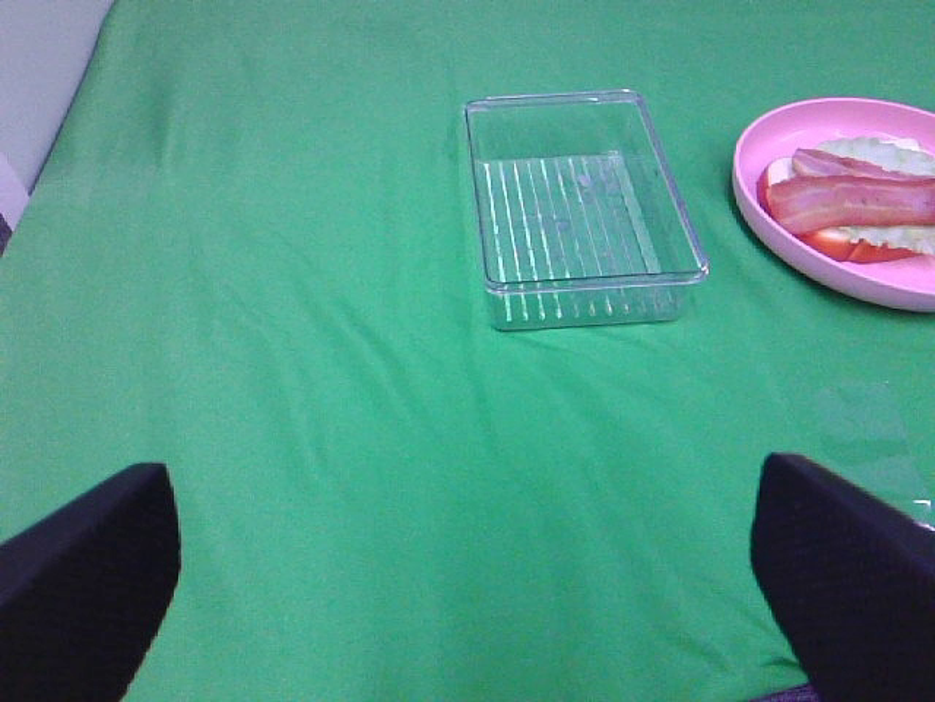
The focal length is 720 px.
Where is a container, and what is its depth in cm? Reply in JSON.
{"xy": [585, 300], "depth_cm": 46.1}
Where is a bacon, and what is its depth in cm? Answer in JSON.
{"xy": [855, 198], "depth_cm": 49.2}
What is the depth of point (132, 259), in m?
0.50
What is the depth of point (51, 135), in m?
0.58
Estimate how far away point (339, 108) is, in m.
0.61
